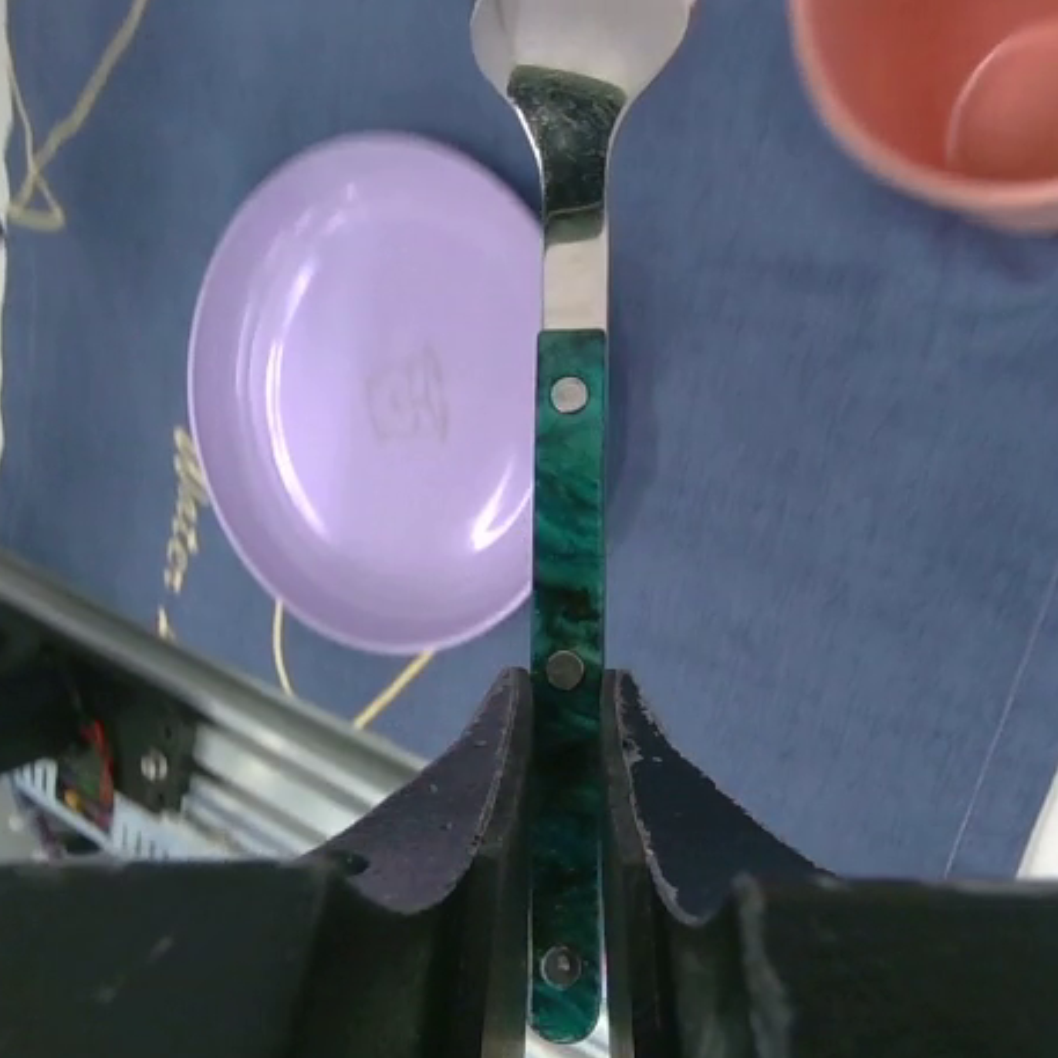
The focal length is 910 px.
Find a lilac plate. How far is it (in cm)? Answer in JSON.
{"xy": [366, 316], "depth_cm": 37.7}
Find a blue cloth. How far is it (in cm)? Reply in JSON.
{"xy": [901, 420], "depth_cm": 29.5}
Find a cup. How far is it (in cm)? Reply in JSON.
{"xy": [1019, 114], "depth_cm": 26.6}
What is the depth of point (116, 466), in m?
0.46
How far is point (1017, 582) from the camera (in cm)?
28.7
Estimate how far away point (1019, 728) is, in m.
0.29
